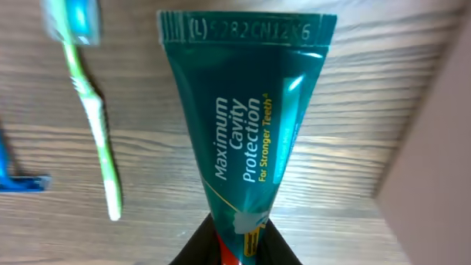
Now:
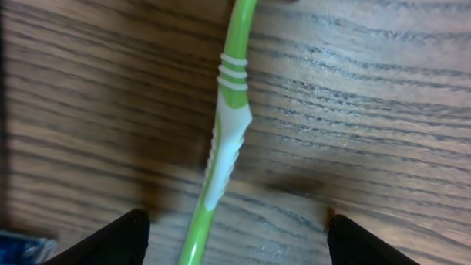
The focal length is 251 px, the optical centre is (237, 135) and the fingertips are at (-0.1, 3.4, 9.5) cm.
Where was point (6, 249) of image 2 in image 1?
[26, 183]
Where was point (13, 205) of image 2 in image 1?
[20, 163]
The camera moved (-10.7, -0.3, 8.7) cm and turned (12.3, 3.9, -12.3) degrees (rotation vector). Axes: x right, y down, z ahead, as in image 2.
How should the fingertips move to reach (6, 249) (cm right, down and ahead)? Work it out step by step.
Match in image 1: (26, 183)
Lens distortion: small
Without the rotation = (26, 183) rotated by (-12.3, -3.9, 12.3) degrees = (-29, 192)
Parallax in y = 192 - 249 = -57 px
Pixels from centre = 192 - 135 = 57 px
Depth = (focal length · move down - pixels from centre · move ahead) / parallax = (251 · (-0.3) - 57 · 8.7) / (-57) = (-75.3 - 495.9) / (-57) = -571.2 / (-57) = 10.0 cm
Right of the camera = (x - centre x) · depth / focal length = (6 - 237) · 10.0 / 251 = -9.2 cm
Down from the camera = (y - centre y) · depth / focal length = (249 - 135) · 10.0 / 251 = 4.5 cm
Offset = (right, down, depth) - fingertips = (-9.2, 4.5, 10.0) - (-0.1, 3.4, 9.5) = (-9.1, 1.1, 0.5) cm
Would the fingertips close on that exact spot? no
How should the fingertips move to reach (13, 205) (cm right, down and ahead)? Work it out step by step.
Match in image 1: (20, 163)
Lens distortion: small
Without the rotation = (20, 163) rotated by (-12.3, -3.9, 12.3) degrees = (-26, 168)
Parallax in x = -26 - 13 = -39 px
Pixels from centre = -26 - 237 = -263 px
Depth = (focal length · move right - pixels from centre · move ahead) / parallax = (251 · (-10.7) - (-263) · 8.7) / (-39) = (-2685.7 - (-2288.1)) / (-39) = -397.6 / (-39) = 10.2 cm
Right of the camera = (x - centre x) · depth / focal length = (13 - 237) · 10.2 / 251 = -9.1 cm
Down from the camera = (y - centre y) · depth / focal length = (205 - 135) · 10.2 / 251 = 2.8 cm
Offset = (right, down, depth) - fingertips = (-9.1, 2.8, 10.2) - (-0.1, 3.4, 9.5) = (-9.0, -0.6, 0.7) cm
Would the fingertips close on that exact spot? no
